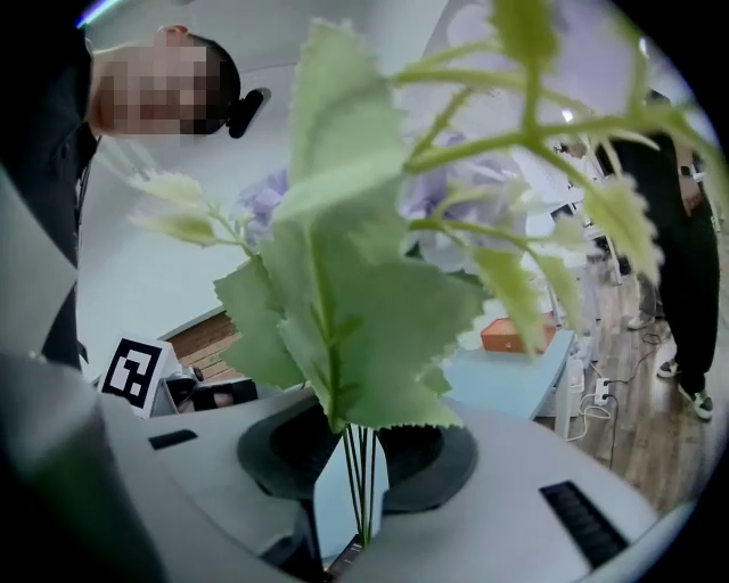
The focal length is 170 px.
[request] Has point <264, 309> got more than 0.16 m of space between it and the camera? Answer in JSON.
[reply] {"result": false}
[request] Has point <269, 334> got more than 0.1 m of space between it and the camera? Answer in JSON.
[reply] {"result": false}
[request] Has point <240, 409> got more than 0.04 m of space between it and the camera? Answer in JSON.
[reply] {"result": true}
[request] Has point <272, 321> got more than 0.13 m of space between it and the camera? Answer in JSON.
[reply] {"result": false}
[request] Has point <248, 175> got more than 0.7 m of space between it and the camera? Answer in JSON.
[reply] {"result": true}
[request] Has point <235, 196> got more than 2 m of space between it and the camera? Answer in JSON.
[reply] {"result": false}
